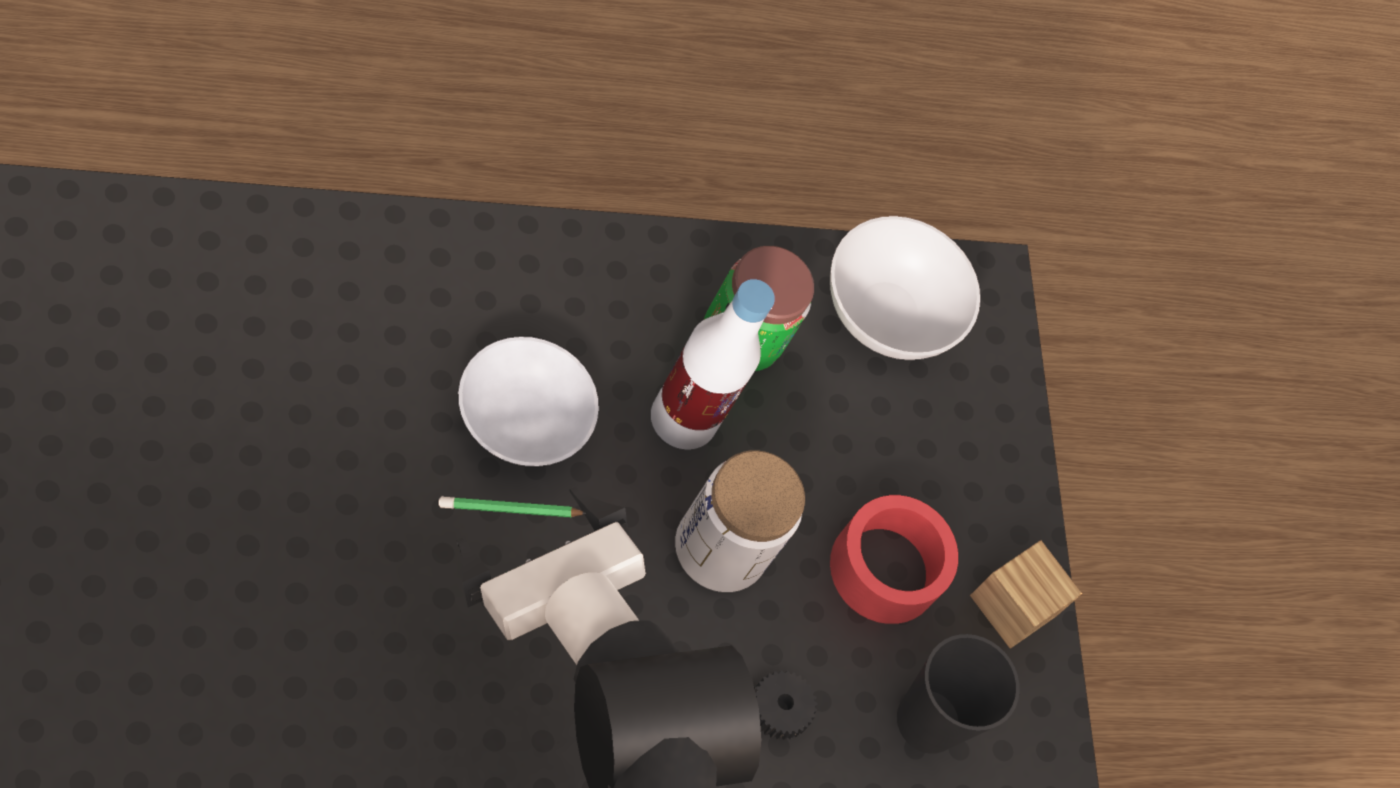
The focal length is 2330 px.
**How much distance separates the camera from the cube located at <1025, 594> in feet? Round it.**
6 feet

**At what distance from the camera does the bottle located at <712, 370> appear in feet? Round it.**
6 feet

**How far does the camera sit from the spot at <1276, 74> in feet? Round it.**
11 feet

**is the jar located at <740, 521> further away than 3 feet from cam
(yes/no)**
yes

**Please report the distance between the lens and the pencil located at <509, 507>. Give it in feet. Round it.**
6 feet

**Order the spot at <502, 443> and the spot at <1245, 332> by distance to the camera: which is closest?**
the spot at <502, 443>

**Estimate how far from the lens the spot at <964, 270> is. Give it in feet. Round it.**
7 feet

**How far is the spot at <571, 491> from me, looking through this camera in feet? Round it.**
6 feet

